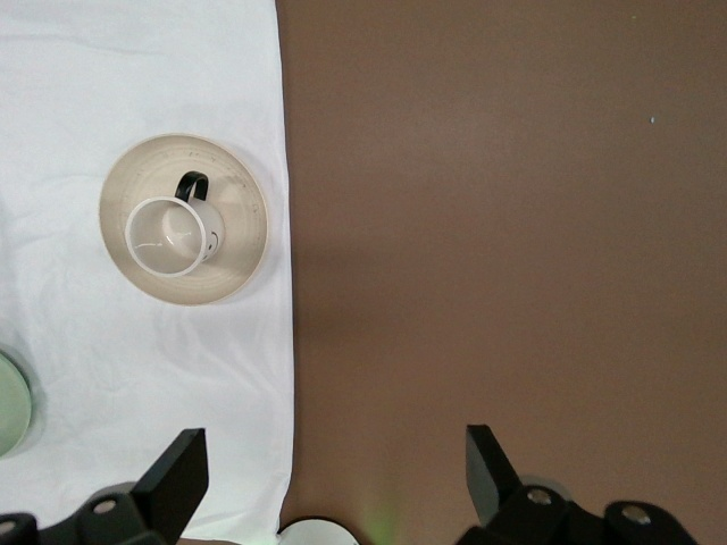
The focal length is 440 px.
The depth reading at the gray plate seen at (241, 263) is 0.603 m.
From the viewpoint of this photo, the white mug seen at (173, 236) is 0.598 m away.
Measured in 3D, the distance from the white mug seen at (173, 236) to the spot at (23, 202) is 0.214 m.
